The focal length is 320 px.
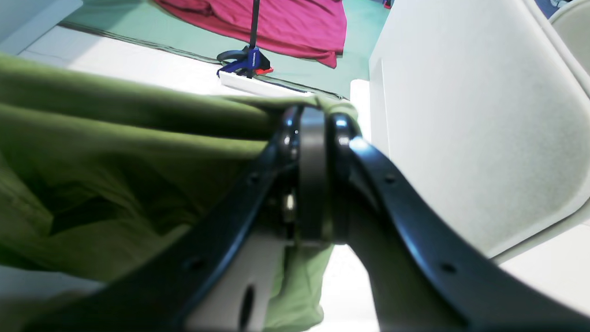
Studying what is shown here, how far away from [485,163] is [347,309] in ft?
1.14

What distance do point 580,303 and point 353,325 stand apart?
51.4 centimetres

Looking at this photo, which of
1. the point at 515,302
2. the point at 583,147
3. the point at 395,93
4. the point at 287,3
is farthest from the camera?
the point at 287,3

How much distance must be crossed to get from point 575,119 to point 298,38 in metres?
0.86

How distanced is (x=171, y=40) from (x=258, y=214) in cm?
95.5

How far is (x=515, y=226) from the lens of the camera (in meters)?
0.30

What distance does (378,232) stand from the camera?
7.5cm

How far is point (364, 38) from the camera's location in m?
1.09

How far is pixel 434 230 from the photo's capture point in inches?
2.52

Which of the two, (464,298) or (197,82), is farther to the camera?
(197,82)

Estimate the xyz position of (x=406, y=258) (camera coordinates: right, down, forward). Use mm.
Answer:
(22, 18, 61)

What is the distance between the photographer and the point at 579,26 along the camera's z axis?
477 millimetres

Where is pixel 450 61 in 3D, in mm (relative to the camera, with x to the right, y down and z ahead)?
(248, -167, 480)

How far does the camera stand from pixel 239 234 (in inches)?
2.63

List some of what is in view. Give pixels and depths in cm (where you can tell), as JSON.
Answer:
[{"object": "t-shirt", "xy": [95, 164]}, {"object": "blue clamp", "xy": [248, 62], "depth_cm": 87.1}]

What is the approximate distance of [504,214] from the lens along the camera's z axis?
319mm

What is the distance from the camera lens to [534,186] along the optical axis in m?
0.28

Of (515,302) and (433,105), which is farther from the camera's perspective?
(433,105)
